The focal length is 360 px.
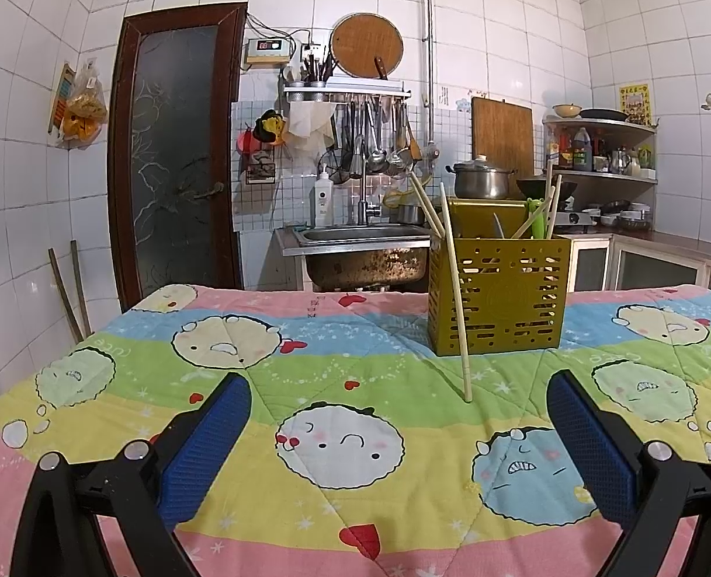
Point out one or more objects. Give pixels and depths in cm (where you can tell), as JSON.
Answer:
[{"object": "green-handled utensil", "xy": [539, 220], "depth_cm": 39.7}, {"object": "pastel cartoon quilt", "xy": [339, 370], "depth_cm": 35.0}, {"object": "steel sink", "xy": [362, 239]}, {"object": "olive-yellow slotted utensil holder", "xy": [496, 300], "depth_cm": 36.4}]

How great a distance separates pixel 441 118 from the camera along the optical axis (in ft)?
5.470

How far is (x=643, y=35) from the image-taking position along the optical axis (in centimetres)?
129.6

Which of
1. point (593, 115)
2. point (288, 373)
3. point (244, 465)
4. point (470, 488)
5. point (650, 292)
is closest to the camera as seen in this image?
point (470, 488)

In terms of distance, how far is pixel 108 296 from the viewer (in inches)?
58.53

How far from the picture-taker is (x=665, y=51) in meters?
1.187

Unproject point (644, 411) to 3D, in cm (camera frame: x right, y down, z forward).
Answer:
(24.5, 11.2, 22.5)

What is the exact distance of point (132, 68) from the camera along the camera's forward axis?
4.061 feet

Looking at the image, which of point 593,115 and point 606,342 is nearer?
point 606,342

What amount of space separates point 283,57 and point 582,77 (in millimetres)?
2003

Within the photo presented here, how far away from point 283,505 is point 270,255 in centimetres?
152.6

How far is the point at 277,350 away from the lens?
390mm

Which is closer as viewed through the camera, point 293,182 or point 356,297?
point 356,297

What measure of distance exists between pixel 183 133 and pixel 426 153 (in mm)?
1165

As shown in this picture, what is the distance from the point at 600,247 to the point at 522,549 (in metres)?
1.728

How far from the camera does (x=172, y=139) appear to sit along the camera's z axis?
1408 mm

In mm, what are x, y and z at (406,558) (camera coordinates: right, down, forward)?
(22, 142, 149)

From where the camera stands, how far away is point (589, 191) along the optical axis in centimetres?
196.8
